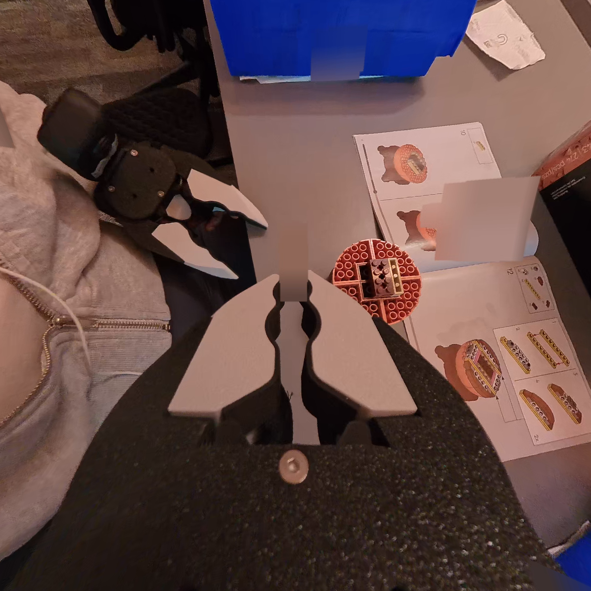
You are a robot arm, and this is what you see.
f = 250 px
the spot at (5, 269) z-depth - 16.5 cm
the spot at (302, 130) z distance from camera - 32.1 cm
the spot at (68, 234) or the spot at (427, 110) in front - the spot at (68, 234)
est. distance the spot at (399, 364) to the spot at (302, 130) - 34.0 cm
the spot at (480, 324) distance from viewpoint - 27.1 cm
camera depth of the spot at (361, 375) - 7.2 cm
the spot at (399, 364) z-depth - 7.5 cm
